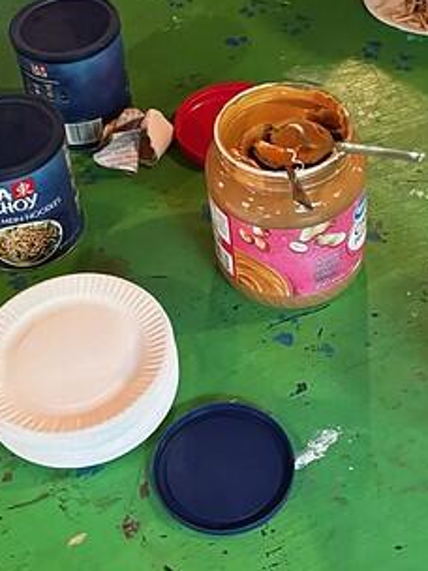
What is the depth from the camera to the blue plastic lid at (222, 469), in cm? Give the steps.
Opposite edges: (150, 468), (295, 468)
True span across the view ≈ 11.3 cm
Span in the image = 295 - 150 = 145 px
Focal length ≈ 1090 px
Distance = focal length × true span / span in the image = 1090 × 11.3 / 145 = 84.9 cm
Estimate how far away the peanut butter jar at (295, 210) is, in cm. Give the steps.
Opposite edges: (285, 83), (285, 309)
True span across the view ≈ 18.9 cm
Span in the image = 309 - 83 = 226 px
Distance = focal length × true span / span in the image = 1090 × 18.9 / 226 = 91.2 cm
